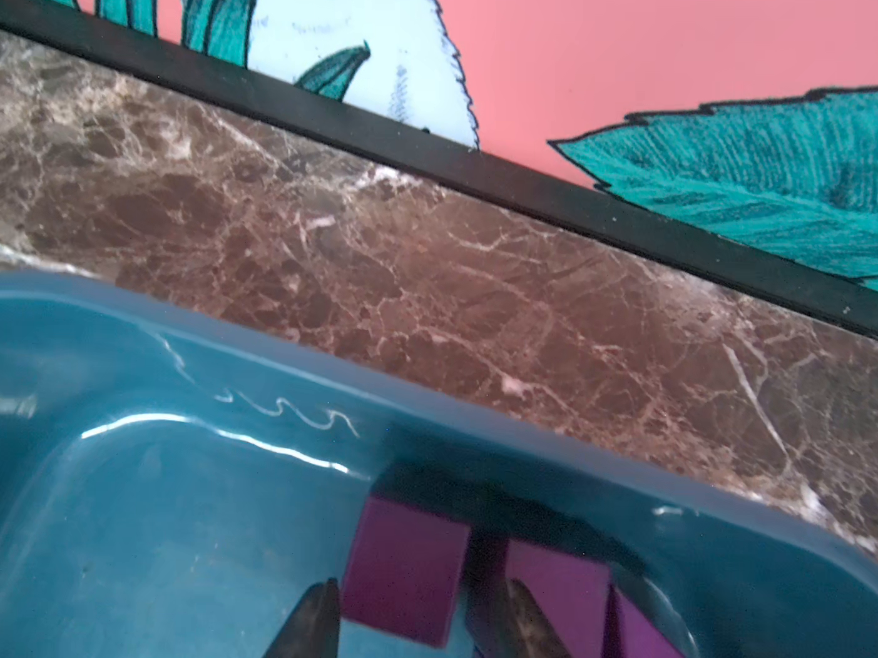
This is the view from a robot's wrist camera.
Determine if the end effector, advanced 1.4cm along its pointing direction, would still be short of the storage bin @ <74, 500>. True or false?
True
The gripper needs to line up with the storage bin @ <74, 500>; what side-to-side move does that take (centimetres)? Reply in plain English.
Relative to the jaws, the side-to-side position of the storage bin @ <74, 500> is 10.4cm to the left.
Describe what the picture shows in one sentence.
A gripper reaches into a blue plastic container holding purple blocks, next to a brown marbled surface and a pink panel decorated with green leaves.
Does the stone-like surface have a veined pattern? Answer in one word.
Yes
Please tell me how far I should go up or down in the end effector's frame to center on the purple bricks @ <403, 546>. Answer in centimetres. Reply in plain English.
The up/down move of the end effector in its own frame that lines it up with the purple bricks @ <403, 546> is 0.1cm up.
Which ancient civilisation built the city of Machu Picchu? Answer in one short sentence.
The Inca built Machu Picchu.
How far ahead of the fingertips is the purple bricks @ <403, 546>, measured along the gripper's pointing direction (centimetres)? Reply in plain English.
The fingertips would draw level with the purple bricks @ <403, 546> after a forward move of 1.5cm.
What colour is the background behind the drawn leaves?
Coral pink
